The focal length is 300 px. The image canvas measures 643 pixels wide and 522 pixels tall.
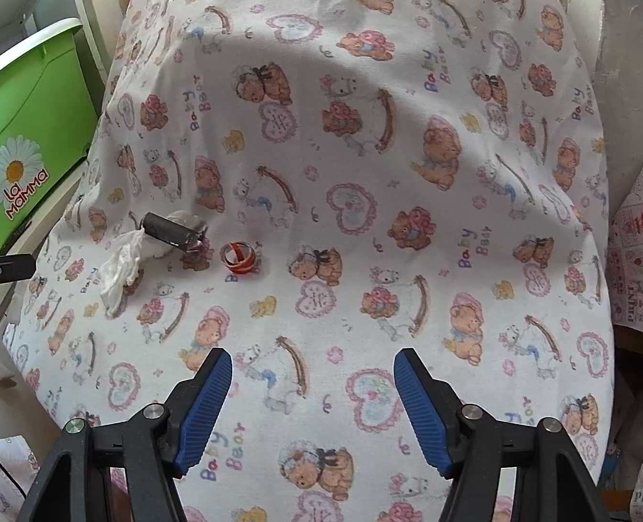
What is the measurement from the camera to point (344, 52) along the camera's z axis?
131 millimetres

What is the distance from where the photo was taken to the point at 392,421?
13.3cm

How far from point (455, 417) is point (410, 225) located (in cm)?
13.8

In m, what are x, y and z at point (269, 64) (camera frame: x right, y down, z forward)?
(-0.028, -0.112, 0.138)

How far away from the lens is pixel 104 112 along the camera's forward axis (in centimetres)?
20.2

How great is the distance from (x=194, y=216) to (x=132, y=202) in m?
0.088

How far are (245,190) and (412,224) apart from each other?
11.6 cm

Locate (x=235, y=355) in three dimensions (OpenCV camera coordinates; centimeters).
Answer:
(-5.2, 5.7, 16.6)

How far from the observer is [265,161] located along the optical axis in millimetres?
184

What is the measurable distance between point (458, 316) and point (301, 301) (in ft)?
0.328

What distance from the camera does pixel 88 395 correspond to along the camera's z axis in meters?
0.148

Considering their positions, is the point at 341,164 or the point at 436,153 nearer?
the point at 436,153

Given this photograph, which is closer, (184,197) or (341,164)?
(341,164)

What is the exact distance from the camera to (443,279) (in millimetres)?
182

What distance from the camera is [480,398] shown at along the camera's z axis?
5.23 inches

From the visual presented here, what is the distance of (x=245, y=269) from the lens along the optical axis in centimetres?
20.2

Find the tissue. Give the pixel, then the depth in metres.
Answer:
(122,264), 0.193 metres

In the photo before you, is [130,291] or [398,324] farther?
[130,291]
